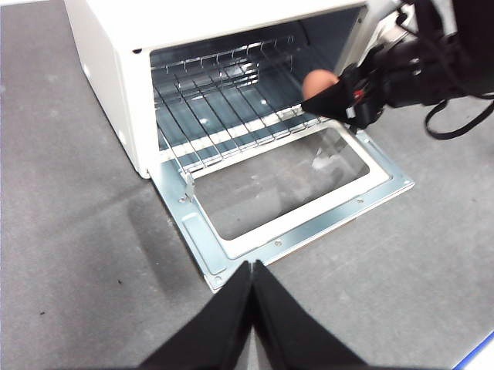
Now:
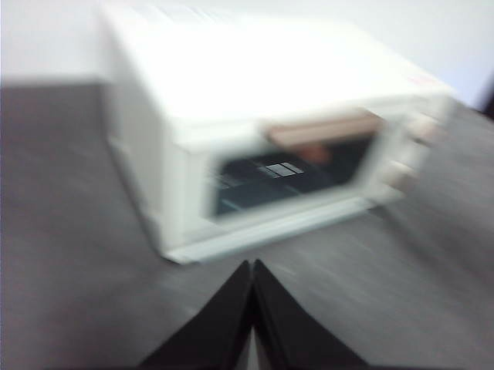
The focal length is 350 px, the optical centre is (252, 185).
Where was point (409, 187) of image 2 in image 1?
hidden
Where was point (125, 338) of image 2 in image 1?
[113, 246]
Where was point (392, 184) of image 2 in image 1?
hidden
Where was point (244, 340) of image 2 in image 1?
on the gripper
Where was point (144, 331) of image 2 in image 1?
[129, 239]
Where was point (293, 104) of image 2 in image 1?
[240, 12]
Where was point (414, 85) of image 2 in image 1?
out of view
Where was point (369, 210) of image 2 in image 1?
hidden
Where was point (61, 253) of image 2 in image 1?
[42, 178]
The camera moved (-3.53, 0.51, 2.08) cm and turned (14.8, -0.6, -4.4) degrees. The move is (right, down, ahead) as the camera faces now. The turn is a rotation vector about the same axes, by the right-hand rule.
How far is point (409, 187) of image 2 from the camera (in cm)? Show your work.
Match in image 1: hidden, so can't triangulate
Depth ≈ 62.6 cm
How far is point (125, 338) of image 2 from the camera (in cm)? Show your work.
Match in image 1: (113, 246)
Lens distortion: small
With the camera's turn undone = (113, 246) rotated by (-14.8, 0.6, 4.4) degrees = (98, 333)
Parallax in x = 98 - 125 = -27 px
Pixels from centre = 98 - 252 = -154 px
Depth = (focal length * move right - pixels from centre * move ahead) / parallax = (350 * (-3.53) - (-154) * 2.08) / (-27) = (-1235.5 - (-320.32)) / (-27) = -915.18 / (-27) = 33.9 cm
